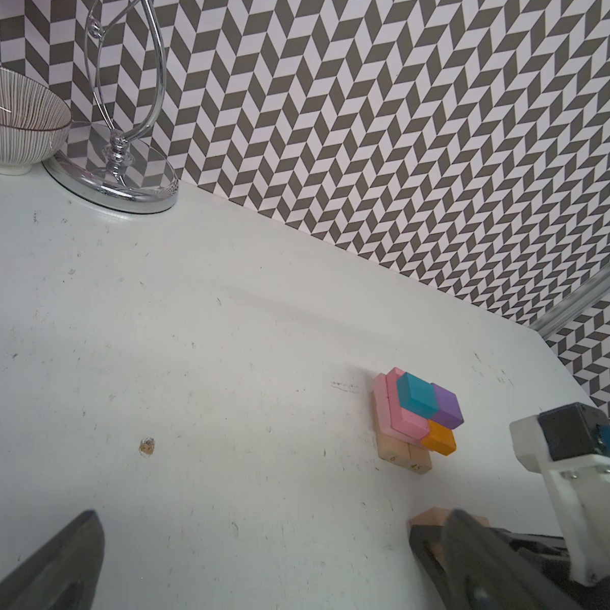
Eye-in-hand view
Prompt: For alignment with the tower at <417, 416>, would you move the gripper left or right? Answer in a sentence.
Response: That's right.

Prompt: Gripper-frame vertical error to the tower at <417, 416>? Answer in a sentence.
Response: Move 11.3 centimeters down.

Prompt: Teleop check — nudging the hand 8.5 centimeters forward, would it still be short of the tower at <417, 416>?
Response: yes

